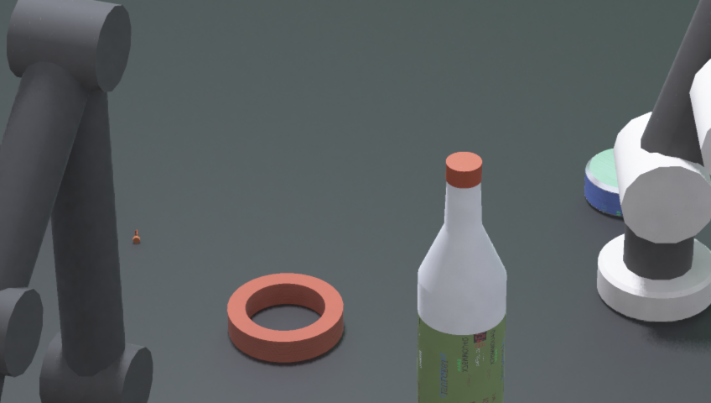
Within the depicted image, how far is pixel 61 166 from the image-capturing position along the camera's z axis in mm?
2016

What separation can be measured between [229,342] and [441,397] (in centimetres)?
28.1

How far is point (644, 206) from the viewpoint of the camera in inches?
95.11

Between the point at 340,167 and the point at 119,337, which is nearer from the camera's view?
the point at 119,337

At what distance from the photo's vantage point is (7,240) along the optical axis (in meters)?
2.00

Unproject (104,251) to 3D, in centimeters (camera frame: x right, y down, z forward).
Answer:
(-20.4, 4.1, 212.0)

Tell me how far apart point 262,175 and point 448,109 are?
0.23 m

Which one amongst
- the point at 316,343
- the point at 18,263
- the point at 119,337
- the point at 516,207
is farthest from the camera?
the point at 516,207

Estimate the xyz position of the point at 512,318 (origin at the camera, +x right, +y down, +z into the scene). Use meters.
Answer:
(0.150, 0.112, 2.490)

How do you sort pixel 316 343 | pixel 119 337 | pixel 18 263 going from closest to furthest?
pixel 18 263, pixel 119 337, pixel 316 343

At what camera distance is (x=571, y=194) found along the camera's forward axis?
2666 millimetres

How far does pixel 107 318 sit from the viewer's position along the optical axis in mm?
2156

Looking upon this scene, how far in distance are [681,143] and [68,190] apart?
61.7cm

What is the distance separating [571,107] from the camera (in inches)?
110.49

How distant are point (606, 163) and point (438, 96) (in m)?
0.25

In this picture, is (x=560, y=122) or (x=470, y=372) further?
(x=560, y=122)

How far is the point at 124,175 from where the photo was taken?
270.4 cm

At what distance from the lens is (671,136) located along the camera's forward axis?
239.6cm

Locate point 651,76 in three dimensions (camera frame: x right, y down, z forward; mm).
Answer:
(324, -136, 2857)

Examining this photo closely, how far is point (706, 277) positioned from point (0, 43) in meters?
0.90

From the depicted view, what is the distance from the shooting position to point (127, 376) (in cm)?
217.8

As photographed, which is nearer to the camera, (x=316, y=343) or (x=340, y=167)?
(x=316, y=343)

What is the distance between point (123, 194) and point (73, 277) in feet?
1.81
